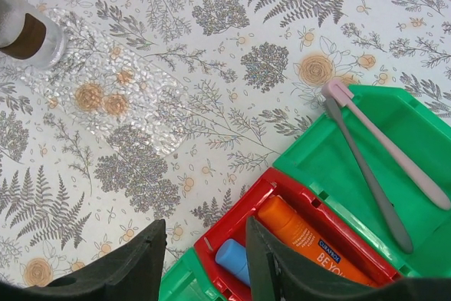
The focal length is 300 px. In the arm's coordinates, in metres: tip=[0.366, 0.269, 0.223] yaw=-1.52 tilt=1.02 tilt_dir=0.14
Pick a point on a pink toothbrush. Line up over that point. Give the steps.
Pink toothbrush: at (334, 88)
Going straight down, the gripper lands at: (232, 229)
Error right in the image ≈ 0.104 m
Error up in the image ≈ 0.134 m
Image right, in the arm's axes = (cos(yaw), sin(yaw)) = (cos(-1.52), sin(-1.52)) = (0.051, -0.999)
Image up, in the arm's axes = (-sin(yaw), cos(yaw)) = (0.999, 0.051)
Move = error right * image right + error up * image up = 0.104 * (0.051, -0.999) + 0.134 * (0.999, 0.051) = (0.139, -0.097) m
Target = tip + move = (0.366, 0.269) + (0.139, -0.097) = (0.505, 0.172) m
Length of the move = sqrt(0.139^2 + (-0.097)^2) = 0.169 m
Lined up to begin with (within 0.02 m)? 0.169 >= 0.02, so no
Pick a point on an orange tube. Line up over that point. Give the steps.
Orange tube: at (278, 216)
Going straight down, the gripper lands at: (232, 229)
Error right in the image ≈ 0.046 m
Error up in the image ≈ 0.011 m
Image right, in the arm's axes = (cos(yaw), sin(yaw)) = (cos(-1.52), sin(-1.52)) = (0.051, -0.999)
Image up, in the arm's axes = (-sin(yaw), cos(yaw)) = (0.999, 0.051)
Move = error right * image right + error up * image up = 0.046 * (0.051, -0.999) + 0.011 * (0.999, 0.051) = (0.013, -0.045) m
Target = tip + move = (0.366, 0.269) + (0.013, -0.045) = (0.379, 0.224) m
Length of the move = sqrt(0.013^2 + (-0.045)^2) = 0.047 m
Lined up to begin with (within 0.02 m)? 0.047 >= 0.02, so no
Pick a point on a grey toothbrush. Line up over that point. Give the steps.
Grey toothbrush: at (397, 229)
Going straight down, the gripper lands at: (232, 229)
Error right in the image ≈ 0.167 m
Error up in the image ≈ -0.001 m
Image right, in the arm's axes = (cos(yaw), sin(yaw)) = (cos(-1.52), sin(-1.52)) = (0.051, -0.999)
Image up, in the arm's axes = (-sin(yaw), cos(yaw)) = (0.999, 0.051)
Move = error right * image right + error up * image up = 0.167 * (0.051, -0.999) + (-0.001) * (0.999, 0.051) = (0.008, -0.167) m
Target = tip + move = (0.366, 0.269) + (0.008, -0.167) = (0.374, 0.102) m
Length of the move = sqrt(0.008^2 + (-0.167)^2) = 0.167 m
Lined up to begin with (within 0.02 m)? 0.167 >= 0.02, so no
